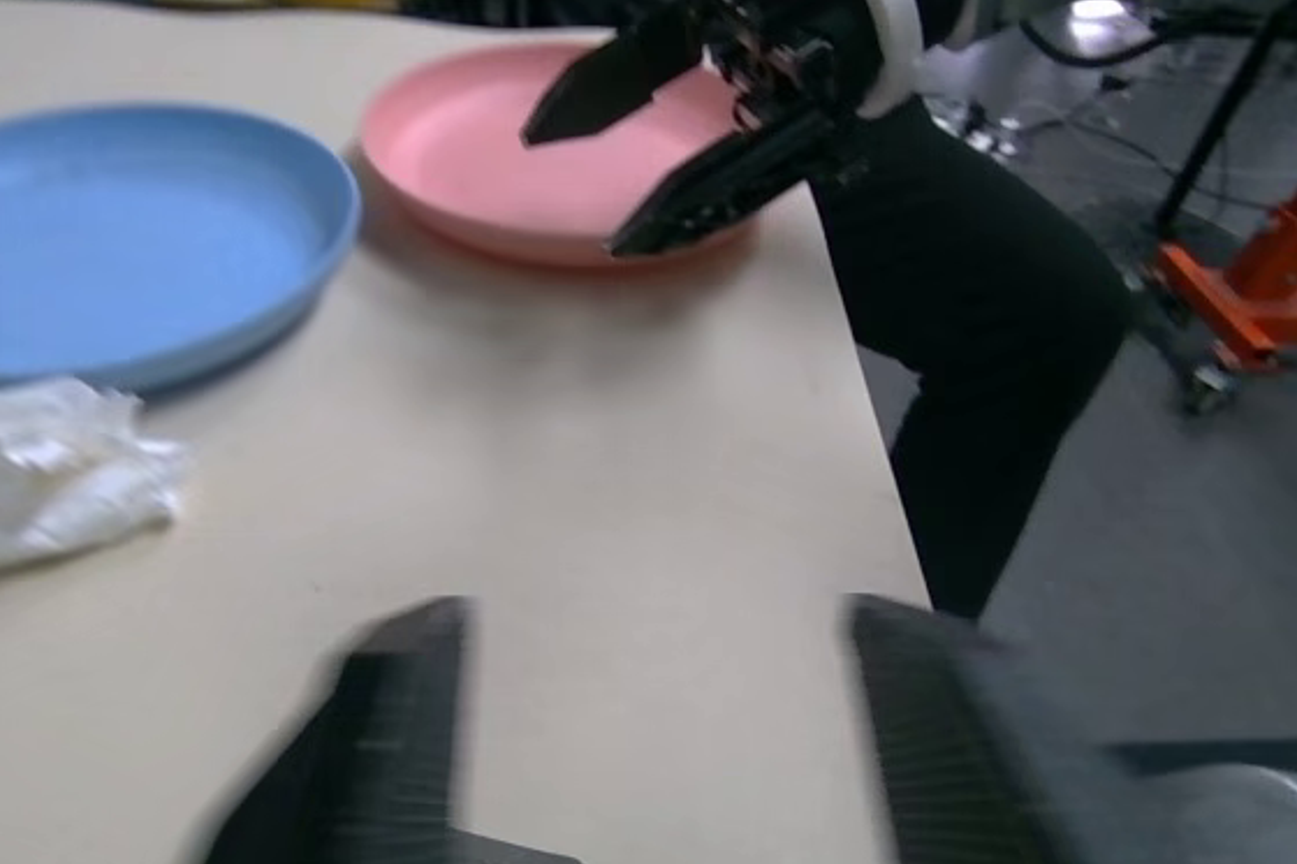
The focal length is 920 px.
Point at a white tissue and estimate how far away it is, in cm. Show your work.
Pixel: (42, 469)
Edges: (32, 385), (62, 552)
Apparent size = sqrt((62 - 32)^2 + (552 - 385)^2) = 170 px
Real size: about 4.8 cm
Depth = focal length * real size / apparent size = 920 * 4.8 / 170 = 26.0 cm
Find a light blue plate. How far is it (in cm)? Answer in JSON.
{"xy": [52, 253], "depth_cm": 35.9}
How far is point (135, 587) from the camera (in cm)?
25.6
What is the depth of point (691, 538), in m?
0.274
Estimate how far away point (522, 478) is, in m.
0.290
